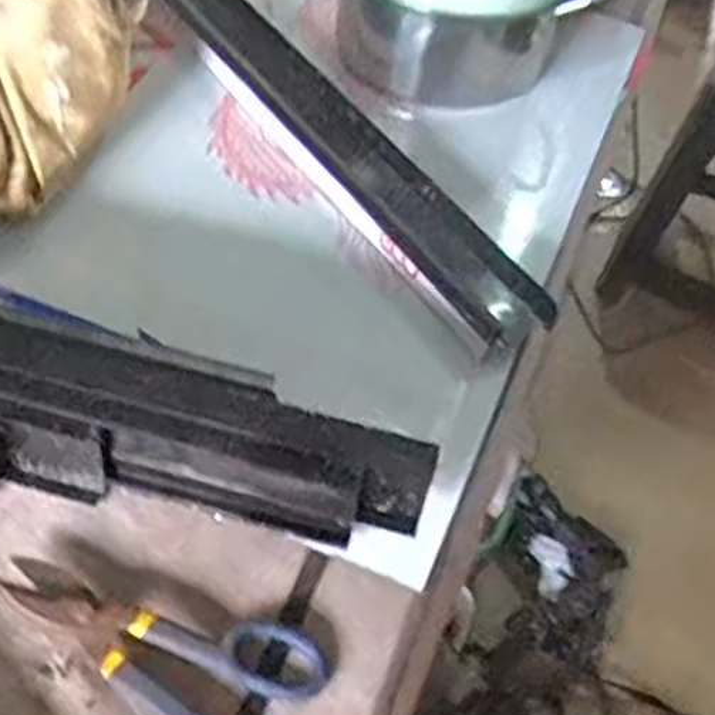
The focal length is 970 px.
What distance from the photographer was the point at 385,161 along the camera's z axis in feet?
2.719

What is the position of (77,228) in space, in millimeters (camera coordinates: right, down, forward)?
(-226, -104, 779)

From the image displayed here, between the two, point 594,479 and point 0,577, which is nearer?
point 0,577

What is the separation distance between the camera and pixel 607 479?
66.74 inches

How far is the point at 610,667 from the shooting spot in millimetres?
1449

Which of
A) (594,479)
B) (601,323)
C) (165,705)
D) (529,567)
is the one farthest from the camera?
(601,323)

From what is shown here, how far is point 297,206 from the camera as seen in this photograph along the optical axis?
0.816 metres

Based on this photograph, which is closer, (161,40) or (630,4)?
(161,40)

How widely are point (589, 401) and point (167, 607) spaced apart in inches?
49.29

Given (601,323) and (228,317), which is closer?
(228,317)

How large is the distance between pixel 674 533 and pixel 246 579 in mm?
1122

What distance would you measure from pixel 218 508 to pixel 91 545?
0.269 feet

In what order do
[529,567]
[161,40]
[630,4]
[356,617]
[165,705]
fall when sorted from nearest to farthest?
[165,705]
[356,617]
[161,40]
[630,4]
[529,567]

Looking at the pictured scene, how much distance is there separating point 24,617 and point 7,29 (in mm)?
423

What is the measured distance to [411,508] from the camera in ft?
1.928

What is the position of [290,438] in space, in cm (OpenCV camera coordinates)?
(-3.8, 4.7, 55.6)

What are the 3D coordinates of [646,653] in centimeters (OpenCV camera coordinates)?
(43.6, 44.8, 147.5)

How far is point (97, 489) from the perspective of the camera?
61.5cm

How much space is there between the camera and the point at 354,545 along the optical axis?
0.606 metres

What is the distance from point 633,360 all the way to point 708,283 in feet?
0.749

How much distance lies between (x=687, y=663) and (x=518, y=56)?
995 mm

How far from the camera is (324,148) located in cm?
84.2

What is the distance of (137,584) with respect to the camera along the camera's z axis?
584 mm
